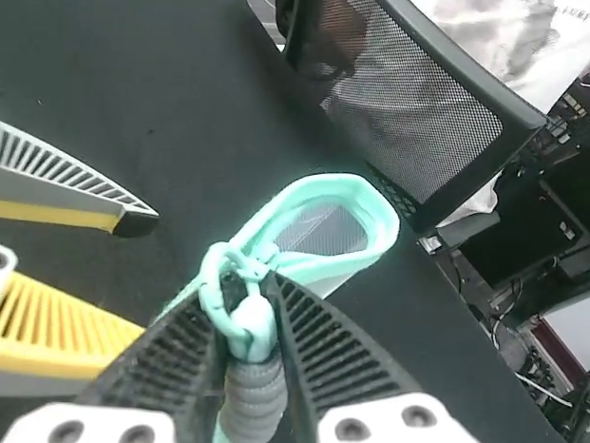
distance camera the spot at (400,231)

I'd say 0.521 meters.

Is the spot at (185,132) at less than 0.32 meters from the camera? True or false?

False.

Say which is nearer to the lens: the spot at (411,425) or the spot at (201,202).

The spot at (411,425) is closest.

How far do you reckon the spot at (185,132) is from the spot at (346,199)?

Somewhere around 0.326 meters.

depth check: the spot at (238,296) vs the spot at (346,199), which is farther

The farther one is the spot at (346,199).

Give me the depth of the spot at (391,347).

Roughly 0.424 meters.

